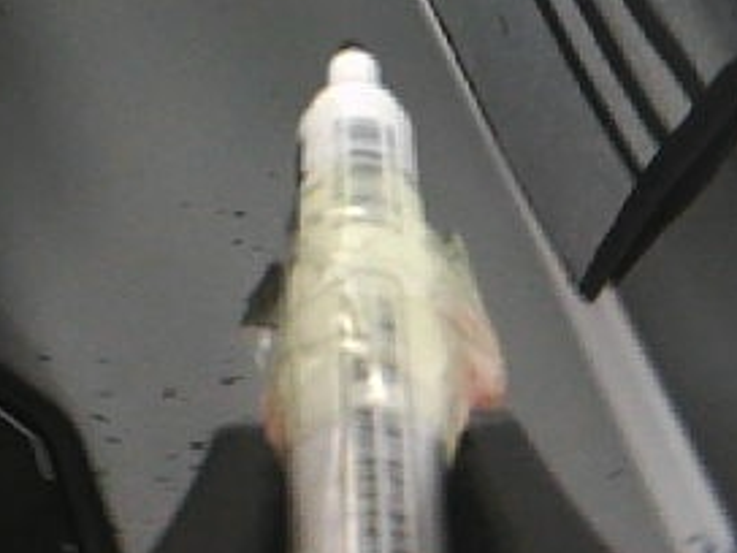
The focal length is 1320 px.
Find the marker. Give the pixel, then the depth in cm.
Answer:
(369, 326), 12.1 cm

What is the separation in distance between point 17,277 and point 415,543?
107.3 centimetres

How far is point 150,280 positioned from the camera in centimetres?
112.7

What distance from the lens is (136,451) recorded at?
109.1cm

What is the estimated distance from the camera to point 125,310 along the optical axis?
112.1 centimetres

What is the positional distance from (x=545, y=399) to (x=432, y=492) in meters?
1.000

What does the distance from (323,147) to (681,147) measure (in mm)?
326

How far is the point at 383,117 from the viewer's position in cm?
14.9

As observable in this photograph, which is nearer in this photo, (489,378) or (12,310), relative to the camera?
(489,378)

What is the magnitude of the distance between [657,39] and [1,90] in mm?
856

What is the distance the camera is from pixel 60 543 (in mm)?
951

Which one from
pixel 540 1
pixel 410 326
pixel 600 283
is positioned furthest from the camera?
pixel 600 283

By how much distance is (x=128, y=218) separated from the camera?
1.142 meters

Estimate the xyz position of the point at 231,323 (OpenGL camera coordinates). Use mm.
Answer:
(-114, -39, -1117)

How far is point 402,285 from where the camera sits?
0.126m

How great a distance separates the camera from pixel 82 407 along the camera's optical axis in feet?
3.614

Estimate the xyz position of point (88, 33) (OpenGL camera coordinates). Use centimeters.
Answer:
(-25.3, 21.9, -118.5)

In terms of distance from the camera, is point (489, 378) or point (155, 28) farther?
point (155, 28)
